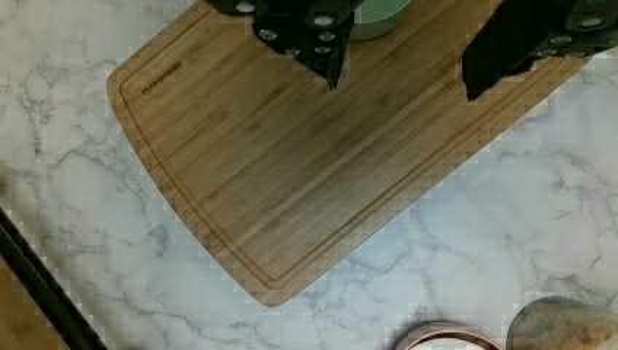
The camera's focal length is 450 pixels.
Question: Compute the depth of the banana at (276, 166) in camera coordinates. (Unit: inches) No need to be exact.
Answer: banana not visible

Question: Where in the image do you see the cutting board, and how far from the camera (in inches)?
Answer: (305, 153), 17 inches

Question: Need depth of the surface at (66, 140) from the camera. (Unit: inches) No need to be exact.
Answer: 19 inches

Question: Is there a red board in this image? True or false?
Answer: false

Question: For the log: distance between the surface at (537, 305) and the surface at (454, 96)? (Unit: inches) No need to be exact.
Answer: 8 inches

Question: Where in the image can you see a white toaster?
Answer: no white toaster visible

